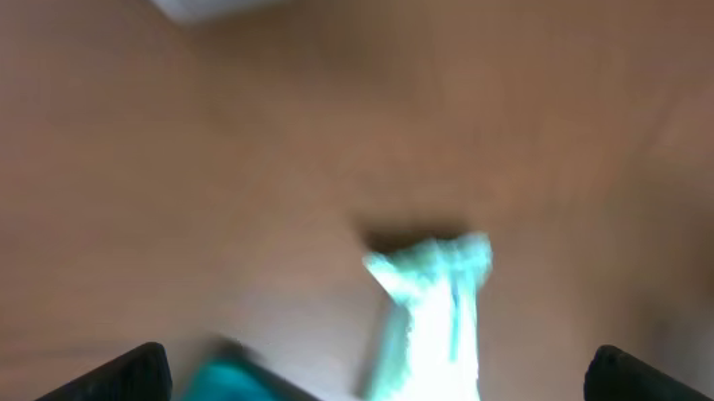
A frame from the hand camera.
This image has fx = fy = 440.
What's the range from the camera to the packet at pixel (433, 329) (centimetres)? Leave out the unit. 26.8
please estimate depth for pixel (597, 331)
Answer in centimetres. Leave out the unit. 33.3
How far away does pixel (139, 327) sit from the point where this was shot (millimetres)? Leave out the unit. 275
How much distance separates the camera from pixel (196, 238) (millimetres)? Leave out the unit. 283
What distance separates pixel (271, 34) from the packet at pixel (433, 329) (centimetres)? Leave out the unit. 22.0
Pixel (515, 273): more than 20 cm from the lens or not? Yes.
